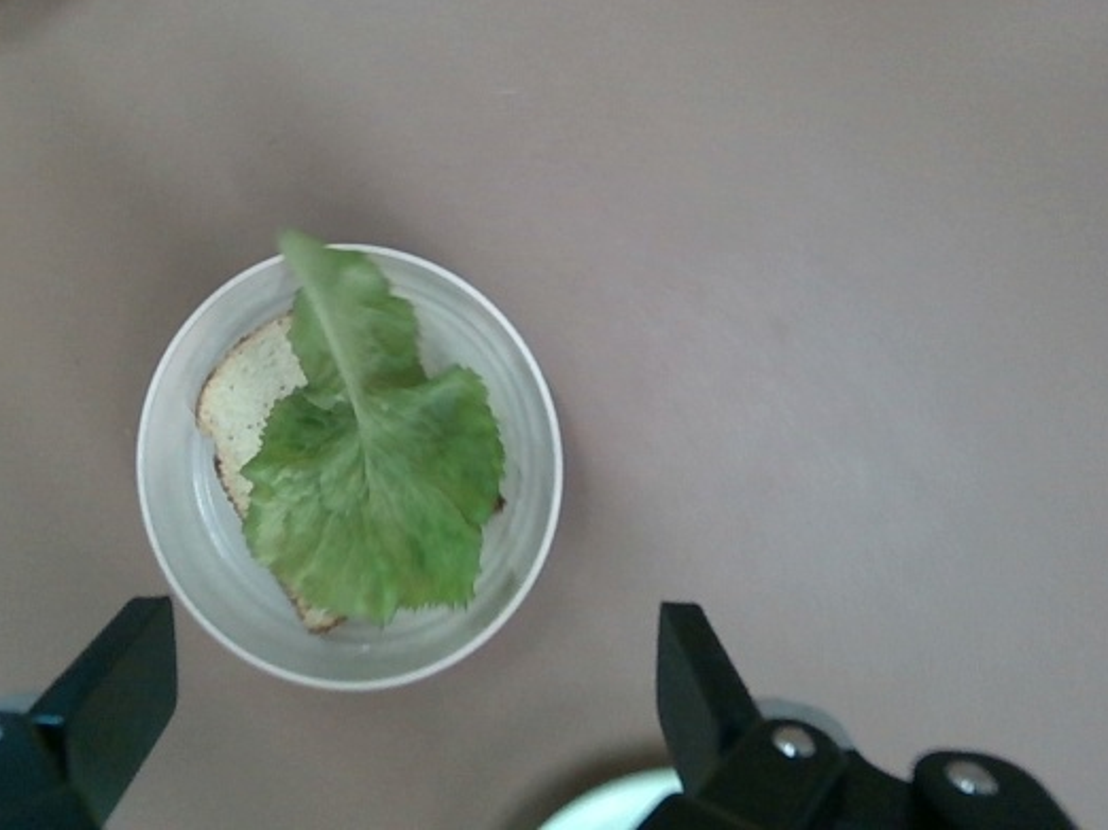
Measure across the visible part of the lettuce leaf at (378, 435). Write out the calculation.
True size ≈ 13.2 cm
Opposite edges: (349, 614), (401, 300)
Apparent size = √((401 − 349)² + (614 − 300)²) = 318 px
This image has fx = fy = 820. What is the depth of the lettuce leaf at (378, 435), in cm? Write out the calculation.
Depth = focal length × true size ÷ apparent size = 820 × 13.2 ÷ 318 = 34.0 cm
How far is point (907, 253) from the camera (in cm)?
35.8
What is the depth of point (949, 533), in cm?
35.1
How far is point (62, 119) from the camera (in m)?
0.43
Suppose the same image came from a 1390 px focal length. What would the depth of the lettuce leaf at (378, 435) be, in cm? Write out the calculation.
Depth = focal length × true size ÷ apparent size = 1390 × 13.2 ÷ 318 = 57.7 cm
